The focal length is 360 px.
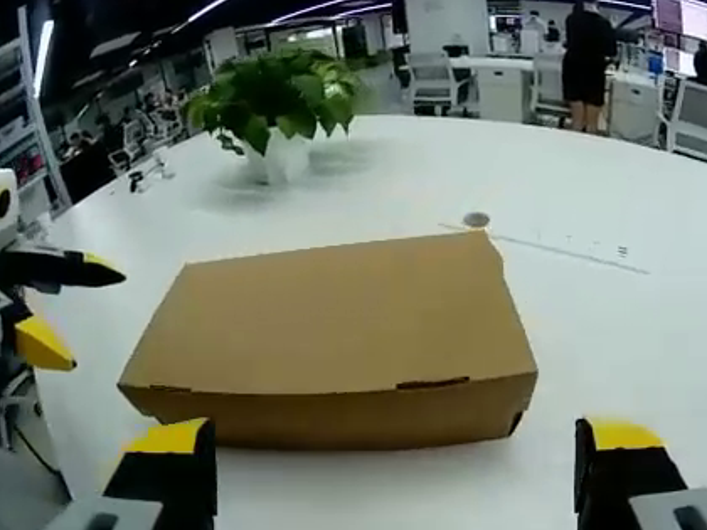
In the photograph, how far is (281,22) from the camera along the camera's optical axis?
533.0 cm

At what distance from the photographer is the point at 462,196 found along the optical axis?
55.5 centimetres

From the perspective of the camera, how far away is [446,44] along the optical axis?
4.674 m

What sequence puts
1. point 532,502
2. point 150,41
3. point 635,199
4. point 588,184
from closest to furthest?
1. point 532,502
2. point 635,199
3. point 588,184
4. point 150,41

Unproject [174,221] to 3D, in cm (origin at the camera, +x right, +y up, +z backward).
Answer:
(-40.1, 9.7, -71.7)

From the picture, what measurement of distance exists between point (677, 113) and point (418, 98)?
2.380 metres

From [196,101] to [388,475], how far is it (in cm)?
73.6

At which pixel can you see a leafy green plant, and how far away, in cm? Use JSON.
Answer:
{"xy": [273, 96], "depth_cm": 61.0}

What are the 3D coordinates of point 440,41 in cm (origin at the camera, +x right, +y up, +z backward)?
(127.6, 356.5, -469.8)

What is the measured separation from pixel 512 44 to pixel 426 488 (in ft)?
19.092

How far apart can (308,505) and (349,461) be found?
0.047 meters

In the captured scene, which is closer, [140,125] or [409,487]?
[409,487]

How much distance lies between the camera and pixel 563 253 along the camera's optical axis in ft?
1.275

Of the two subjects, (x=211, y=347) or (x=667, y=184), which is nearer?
(x=211, y=347)

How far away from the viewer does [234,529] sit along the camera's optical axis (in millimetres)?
203

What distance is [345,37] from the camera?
17.507 ft

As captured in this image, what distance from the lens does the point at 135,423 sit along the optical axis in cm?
29.6

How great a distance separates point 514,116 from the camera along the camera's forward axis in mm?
2632
